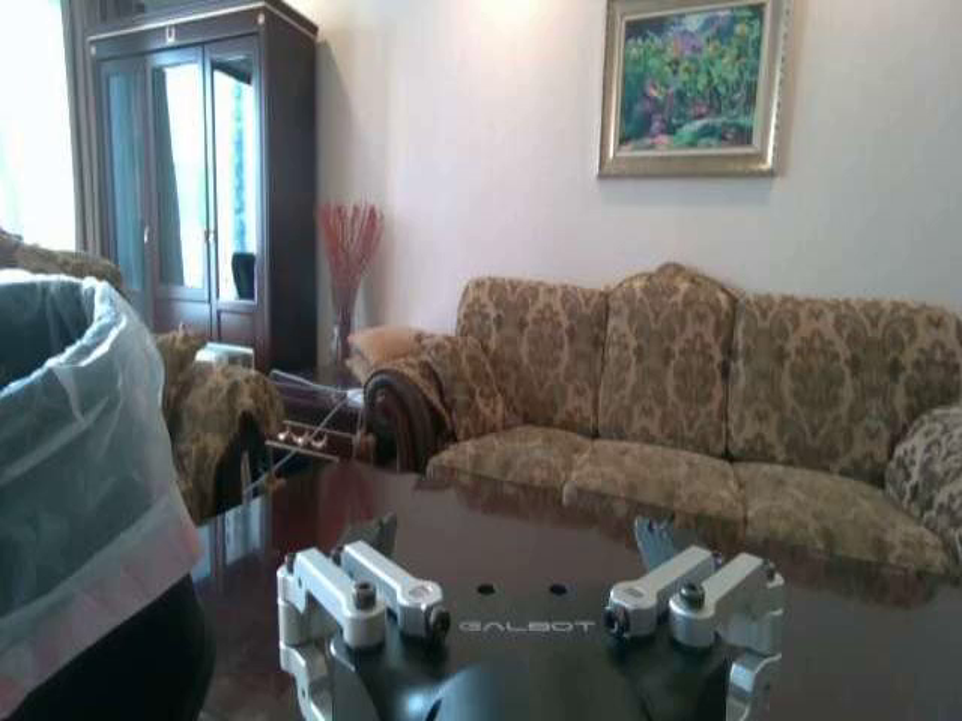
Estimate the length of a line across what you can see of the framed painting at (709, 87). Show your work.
True size: about 78.1 cm
Edge pixels: (605, 87), (780, 87)
Size in the image = 780 - 605 = 175 px
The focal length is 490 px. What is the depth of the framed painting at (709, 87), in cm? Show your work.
Distance = focal length * true size / size in the image = 490 * 78.1 / 175 = 218.7 cm
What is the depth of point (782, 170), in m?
2.214
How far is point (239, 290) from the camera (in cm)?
298.0
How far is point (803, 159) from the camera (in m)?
2.182
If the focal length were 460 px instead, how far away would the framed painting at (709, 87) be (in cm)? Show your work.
Distance = focal length * true size / size in the image = 460 * 78.1 / 175 = 205.3 cm
